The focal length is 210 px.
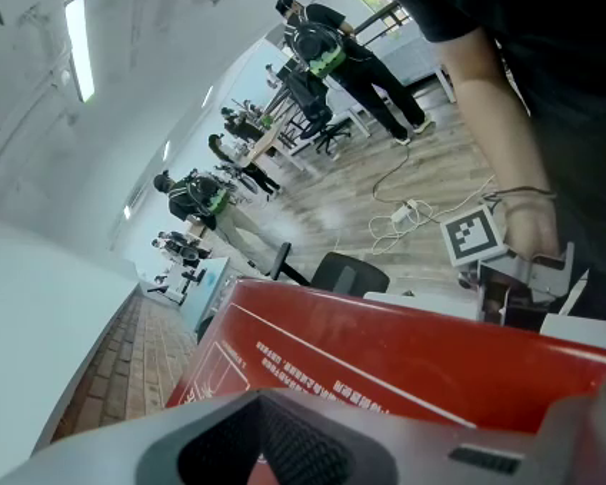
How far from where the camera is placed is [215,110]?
3.764 meters

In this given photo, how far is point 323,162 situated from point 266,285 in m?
3.385

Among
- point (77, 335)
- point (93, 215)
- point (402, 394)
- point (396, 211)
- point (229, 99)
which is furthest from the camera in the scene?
point (229, 99)

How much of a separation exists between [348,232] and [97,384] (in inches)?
82.56

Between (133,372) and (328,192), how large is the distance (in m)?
2.636

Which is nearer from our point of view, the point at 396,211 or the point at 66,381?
the point at 66,381

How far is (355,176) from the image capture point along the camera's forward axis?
258.6cm

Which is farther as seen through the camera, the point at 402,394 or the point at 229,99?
the point at 229,99

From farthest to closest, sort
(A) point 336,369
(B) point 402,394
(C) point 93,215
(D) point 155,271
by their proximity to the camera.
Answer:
(D) point 155,271 > (C) point 93,215 > (A) point 336,369 > (B) point 402,394

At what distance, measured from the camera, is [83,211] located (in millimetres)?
2143

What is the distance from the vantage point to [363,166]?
2583 mm

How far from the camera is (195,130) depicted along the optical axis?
142.55 inches

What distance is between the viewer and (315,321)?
0.120 m

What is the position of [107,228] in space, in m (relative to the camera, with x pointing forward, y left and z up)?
(2.551, 2.958, 0.354)

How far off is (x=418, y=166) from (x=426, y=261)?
104.0 centimetres

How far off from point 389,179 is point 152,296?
10.425 feet

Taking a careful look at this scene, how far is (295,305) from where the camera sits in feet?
0.458

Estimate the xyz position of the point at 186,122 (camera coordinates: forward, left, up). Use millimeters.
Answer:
(3379, 1953, 2247)

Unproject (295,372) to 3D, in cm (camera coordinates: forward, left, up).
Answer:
(10.3, 0.2, -6.9)

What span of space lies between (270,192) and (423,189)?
264.2 cm

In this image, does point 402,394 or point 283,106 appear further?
point 283,106

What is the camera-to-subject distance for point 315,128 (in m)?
3.138

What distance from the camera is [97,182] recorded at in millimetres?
2233
